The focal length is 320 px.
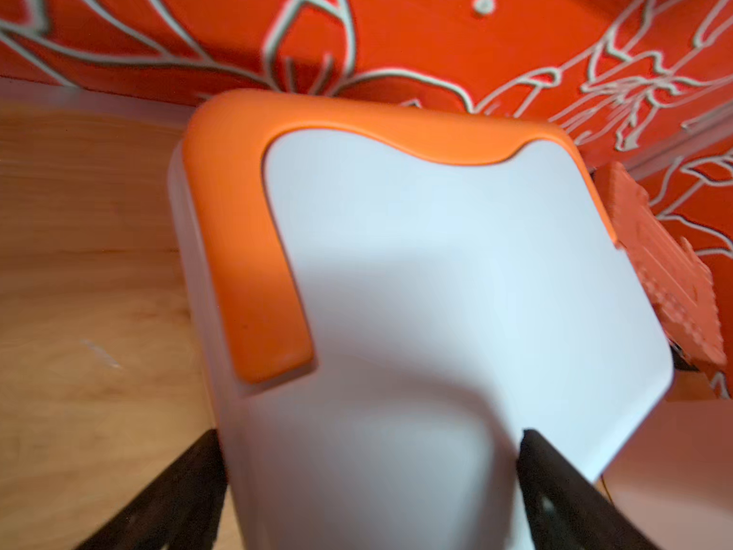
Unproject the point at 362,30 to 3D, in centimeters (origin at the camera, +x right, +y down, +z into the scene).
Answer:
(-0.3, -17.3, 23.8)

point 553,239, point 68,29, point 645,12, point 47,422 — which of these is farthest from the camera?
point 645,12

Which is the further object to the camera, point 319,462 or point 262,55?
point 262,55

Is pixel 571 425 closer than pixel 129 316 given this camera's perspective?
Yes

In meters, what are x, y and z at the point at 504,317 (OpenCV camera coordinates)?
(0.046, 0.013, 0.107)

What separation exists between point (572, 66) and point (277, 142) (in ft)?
1.269

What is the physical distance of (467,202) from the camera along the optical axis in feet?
0.382

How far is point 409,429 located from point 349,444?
0.016 metres

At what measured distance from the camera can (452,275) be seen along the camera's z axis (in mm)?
102

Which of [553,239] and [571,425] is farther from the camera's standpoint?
[553,239]

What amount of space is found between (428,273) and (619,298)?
0.362ft

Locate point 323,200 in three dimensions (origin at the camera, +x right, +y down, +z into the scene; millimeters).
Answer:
(-12, -20, 90)

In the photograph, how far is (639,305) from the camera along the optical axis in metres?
0.154

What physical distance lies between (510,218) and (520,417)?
6.8 cm

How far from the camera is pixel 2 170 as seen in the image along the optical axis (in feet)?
0.600

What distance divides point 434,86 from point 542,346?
27.9 cm

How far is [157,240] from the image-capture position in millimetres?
209

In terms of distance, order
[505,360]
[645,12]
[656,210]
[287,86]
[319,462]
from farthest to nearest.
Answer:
[656,210] > [645,12] > [287,86] > [505,360] > [319,462]

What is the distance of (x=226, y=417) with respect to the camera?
0.069 metres

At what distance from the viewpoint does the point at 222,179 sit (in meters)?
0.080

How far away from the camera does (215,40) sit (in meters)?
0.217

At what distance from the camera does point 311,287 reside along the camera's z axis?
0.081m

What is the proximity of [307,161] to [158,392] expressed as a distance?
0.551ft
